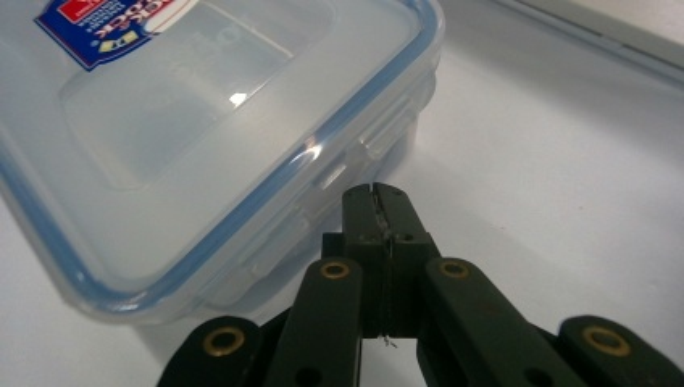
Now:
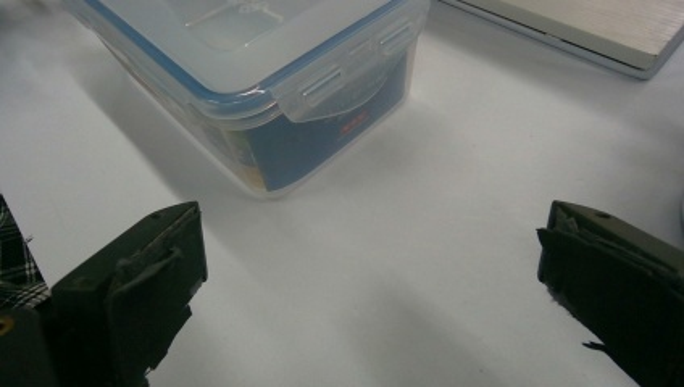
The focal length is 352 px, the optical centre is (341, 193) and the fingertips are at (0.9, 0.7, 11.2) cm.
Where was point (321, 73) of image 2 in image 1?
[274, 224]
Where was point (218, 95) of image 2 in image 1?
[108, 294]
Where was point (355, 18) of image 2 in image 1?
[322, 118]
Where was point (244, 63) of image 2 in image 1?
[149, 219]
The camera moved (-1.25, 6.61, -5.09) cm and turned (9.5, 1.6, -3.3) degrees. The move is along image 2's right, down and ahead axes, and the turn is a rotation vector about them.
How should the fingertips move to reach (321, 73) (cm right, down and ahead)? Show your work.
Match in image 1: (274, 224)
Lens distortion: small
Corrected for the turn = (274, 224) rotated by (-9.5, -1.6, 3.3) degrees = (258, 280)
Parallax in y = 280 - 73 = 207 px
Pixels from centre = 280 - 193 = 87 px
Depth = (focal length * move down - pixels from centre * move ahead) / parallax = (352 * 6.61 - 87 * (-5.09)) / 207 = (2326.72 - (-442.83)) / 207 = 2769.55 / 207 = 13.4 cm
Right of the camera = (x - centre x) * depth / focal length = (321 - 341) * 13.4 / 352 = -0.8 cm
Down from the camera = (y - centre y) * depth / focal length = (73 - 193) * 13.4 / 352 = -4.6 cm
From the fingertips = (right, down, depth) - fingertips = (-0.8, -4.6, 13.4) - (0.9, 0.7, 11.2) = (-1.7, -5.3, 2.2) cm
Is that point where the fingertips would close? no
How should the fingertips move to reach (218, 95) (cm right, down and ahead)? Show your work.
Match in image 1: (108, 294)
Lens distortion: small
Corrected for the turn = (108, 294) rotated by (-9.5, -1.6, 3.3) degrees = (71, 348)
Parallax in y = 348 - 95 = 253 px
Pixels from centre = 348 - 193 = 155 px
Depth = (focal length * move down - pixels from centre * move ahead) / parallax = (352 * 6.61 - 155 * (-5.09)) / 253 = (2326.72 - (-788.95)) / 253 = 3115.67 / 253 = 12.3 cm
Right of the camera = (x - centre x) * depth / focal length = (218 - 341) * 12.3 / 352 = -4.3 cm
Down from the camera = (y - centre y) * depth / focal length = (95 - 193) * 12.3 / 352 = -3.4 cm
From the fingertips = (right, down, depth) - fingertips = (-4.3, -3.4, 12.3) - (0.9, 0.7, 11.2) = (-5.2, -4.1, 1.1) cm
Is that point where the fingertips would close? no
